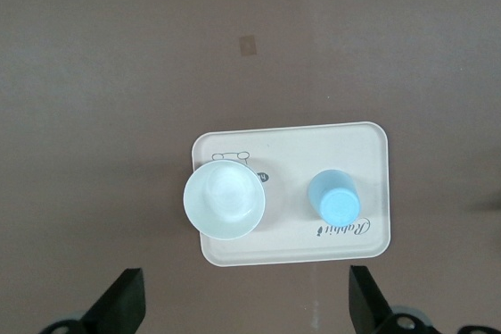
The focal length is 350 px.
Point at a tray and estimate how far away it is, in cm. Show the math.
Location: (286, 156)
Opposite edges: (288, 128), (297, 261)
Size in pixels = sqrt((297 - 288)**2 + (261 - 128)**2) = 133 px
Physical size ~ 22.0 cm
Depth = focal length * physical size / size in pixels = 350 * 22.0 / 133 = 57.9 cm
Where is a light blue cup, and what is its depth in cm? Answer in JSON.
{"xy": [333, 198], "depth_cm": 46.5}
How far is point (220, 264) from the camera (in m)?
0.57
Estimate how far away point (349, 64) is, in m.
0.53
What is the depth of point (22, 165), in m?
0.56
